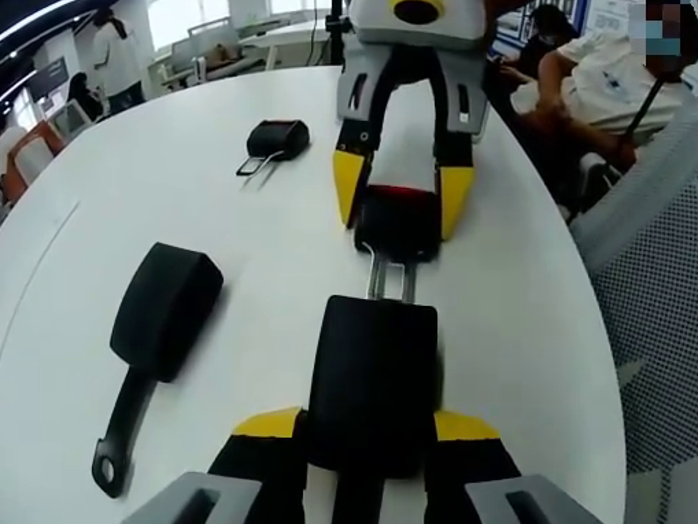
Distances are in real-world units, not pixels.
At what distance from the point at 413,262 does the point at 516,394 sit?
0.317 ft

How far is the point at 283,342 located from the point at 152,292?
77mm

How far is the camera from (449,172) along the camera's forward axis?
0.169 meters

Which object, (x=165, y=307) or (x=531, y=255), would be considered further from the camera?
(x=531, y=255)

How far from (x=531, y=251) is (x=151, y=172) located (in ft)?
1.232

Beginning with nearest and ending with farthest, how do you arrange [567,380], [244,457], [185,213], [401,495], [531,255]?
[244,457], [401,495], [567,380], [531,255], [185,213]

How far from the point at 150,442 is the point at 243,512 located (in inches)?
4.07

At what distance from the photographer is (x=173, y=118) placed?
0.381 metres

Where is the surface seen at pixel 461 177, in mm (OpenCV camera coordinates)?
(70, -54, 169)

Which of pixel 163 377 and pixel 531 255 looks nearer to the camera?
pixel 163 377

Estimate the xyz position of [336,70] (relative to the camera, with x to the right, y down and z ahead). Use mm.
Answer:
(-28, -380, 490)

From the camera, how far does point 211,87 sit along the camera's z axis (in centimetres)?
49.4

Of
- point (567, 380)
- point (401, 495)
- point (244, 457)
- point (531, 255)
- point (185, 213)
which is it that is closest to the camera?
point (244, 457)

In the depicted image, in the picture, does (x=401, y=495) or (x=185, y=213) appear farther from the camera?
(x=185, y=213)

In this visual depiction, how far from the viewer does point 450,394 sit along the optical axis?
0.123 meters

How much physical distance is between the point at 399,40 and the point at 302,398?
21.5 centimetres

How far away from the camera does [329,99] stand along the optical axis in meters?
0.366

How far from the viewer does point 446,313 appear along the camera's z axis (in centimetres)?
15.1

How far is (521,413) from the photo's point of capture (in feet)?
0.368

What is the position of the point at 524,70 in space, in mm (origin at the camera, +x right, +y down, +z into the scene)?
(1009, -1144, 1209)

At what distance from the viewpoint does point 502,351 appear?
13.5 cm

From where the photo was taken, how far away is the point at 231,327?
0.484 ft

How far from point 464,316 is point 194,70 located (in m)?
3.395
